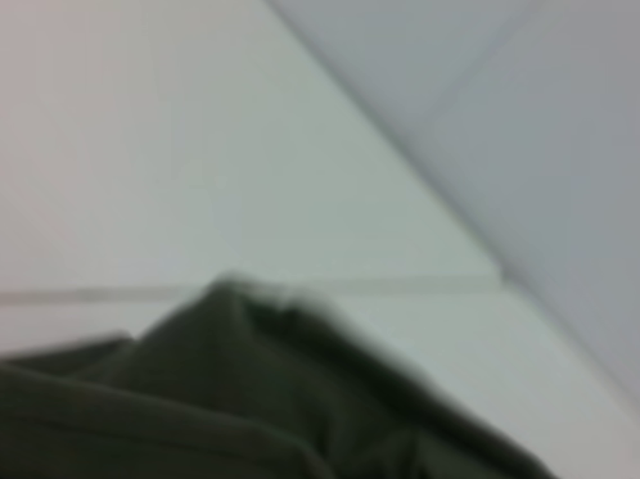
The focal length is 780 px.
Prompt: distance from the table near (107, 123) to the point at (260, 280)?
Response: The distance separating the table near (107, 123) and the point at (260, 280) is roughly 136 millimetres.

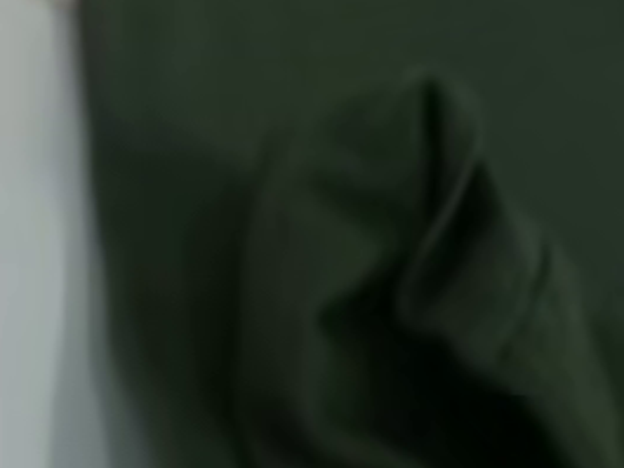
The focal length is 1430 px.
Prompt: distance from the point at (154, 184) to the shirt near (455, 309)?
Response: The distance separating the point at (154, 184) and the shirt near (455, 309) is roughly 68 millimetres.

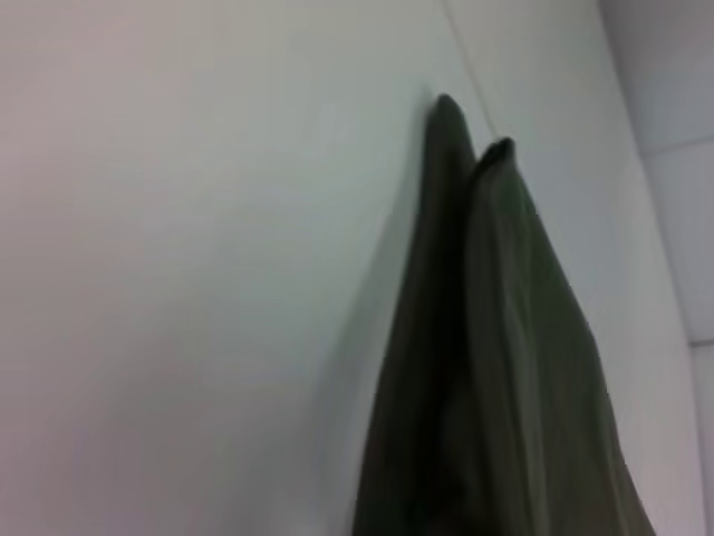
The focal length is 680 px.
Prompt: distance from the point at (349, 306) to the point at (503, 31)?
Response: The distance separating the point at (349, 306) and the point at (503, 31) is roughly 288 millimetres.

